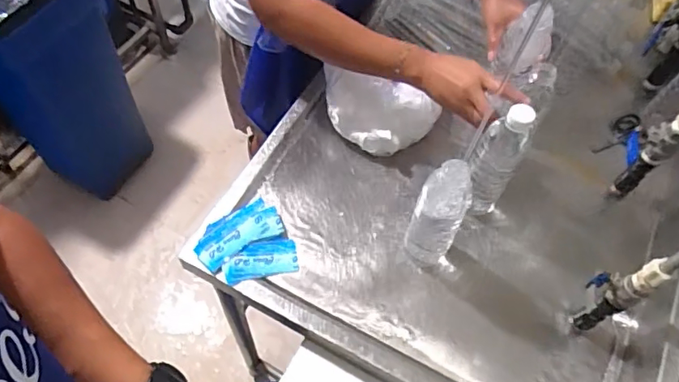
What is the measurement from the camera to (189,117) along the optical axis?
2.143m

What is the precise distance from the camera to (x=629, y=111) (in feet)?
3.134

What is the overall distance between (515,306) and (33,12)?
1021mm

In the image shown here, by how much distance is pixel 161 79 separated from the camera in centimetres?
207.8

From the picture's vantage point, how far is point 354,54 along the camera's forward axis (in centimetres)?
75.0

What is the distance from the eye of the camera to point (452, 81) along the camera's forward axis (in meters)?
0.734

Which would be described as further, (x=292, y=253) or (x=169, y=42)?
(x=169, y=42)

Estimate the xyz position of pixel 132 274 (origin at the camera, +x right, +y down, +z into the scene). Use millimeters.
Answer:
(-653, 263, 1615)

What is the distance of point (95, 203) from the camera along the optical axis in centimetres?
166.9

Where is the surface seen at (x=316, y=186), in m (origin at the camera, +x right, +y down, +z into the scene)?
(-0.037, -0.006, 0.825)

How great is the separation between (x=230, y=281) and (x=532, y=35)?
53.5 centimetres

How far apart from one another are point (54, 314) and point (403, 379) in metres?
0.436

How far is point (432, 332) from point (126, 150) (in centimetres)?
128.6

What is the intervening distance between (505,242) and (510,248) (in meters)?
0.011

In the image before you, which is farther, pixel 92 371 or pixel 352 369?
pixel 352 369

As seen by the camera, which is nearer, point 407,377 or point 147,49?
point 407,377

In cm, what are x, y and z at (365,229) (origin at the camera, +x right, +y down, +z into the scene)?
(3.9, 5.8, 78.7)

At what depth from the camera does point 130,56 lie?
202.3cm

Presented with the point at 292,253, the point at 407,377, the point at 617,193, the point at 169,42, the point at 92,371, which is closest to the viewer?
the point at 92,371

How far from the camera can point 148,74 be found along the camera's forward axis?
2.059m

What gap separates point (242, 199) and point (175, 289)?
3.005ft

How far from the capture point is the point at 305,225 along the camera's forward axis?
2.556 feet

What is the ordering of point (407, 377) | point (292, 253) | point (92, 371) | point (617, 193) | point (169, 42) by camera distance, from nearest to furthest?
1. point (92, 371)
2. point (407, 377)
3. point (292, 253)
4. point (617, 193)
5. point (169, 42)
